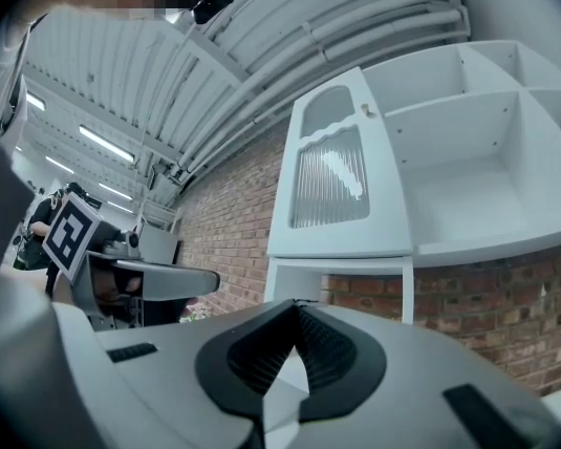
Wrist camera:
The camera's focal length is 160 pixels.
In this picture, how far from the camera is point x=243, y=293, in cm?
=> Approx. 87.1 cm.
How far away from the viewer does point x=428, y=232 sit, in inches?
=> Approx. 13.6 in.
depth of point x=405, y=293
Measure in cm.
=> Approx. 17.8 cm.
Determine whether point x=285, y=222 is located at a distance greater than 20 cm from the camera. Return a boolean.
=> True
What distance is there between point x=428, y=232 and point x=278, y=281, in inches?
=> Approx. 17.4 in.
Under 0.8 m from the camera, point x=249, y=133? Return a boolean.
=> False
